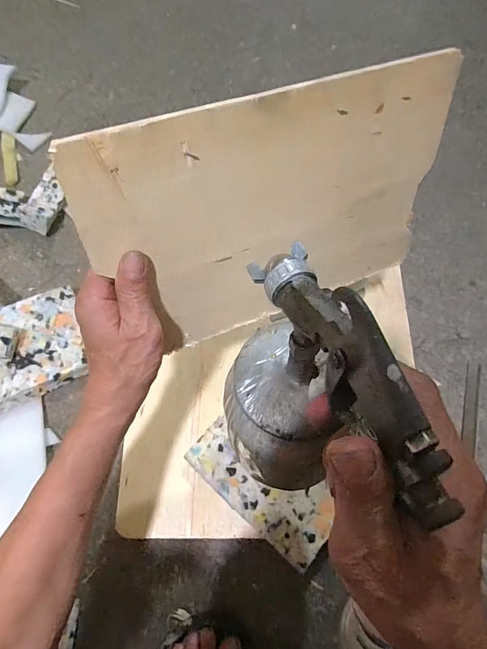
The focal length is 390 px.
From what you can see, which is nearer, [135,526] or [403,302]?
[135,526]

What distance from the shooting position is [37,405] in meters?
0.551

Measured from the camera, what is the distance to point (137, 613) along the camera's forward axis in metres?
0.483

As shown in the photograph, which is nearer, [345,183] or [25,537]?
[25,537]

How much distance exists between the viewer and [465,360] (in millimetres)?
601

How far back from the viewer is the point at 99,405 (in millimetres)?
286

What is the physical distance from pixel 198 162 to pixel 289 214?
92 millimetres

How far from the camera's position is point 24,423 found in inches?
21.33

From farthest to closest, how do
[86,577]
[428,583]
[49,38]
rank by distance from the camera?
[49,38]
[86,577]
[428,583]

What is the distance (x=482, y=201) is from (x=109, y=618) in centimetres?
86.8

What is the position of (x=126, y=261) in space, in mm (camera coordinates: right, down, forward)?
(-81, -44, 271)

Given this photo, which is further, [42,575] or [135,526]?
[135,526]

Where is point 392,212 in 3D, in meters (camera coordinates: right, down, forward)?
(0.140, -0.105, 0.364)

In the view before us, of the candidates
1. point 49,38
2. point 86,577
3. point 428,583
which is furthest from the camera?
point 49,38

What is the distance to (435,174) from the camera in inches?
28.21

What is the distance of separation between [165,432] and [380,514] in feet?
1.407

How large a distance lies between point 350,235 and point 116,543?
0.475m

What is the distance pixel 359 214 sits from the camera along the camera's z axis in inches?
13.67

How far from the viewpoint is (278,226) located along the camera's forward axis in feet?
1.050

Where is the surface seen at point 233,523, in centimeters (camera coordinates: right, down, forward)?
(-1.3, 25.7, 50.3)

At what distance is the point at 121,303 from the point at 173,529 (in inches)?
13.93

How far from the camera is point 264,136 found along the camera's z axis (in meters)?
0.265

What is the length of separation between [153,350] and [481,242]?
643 mm
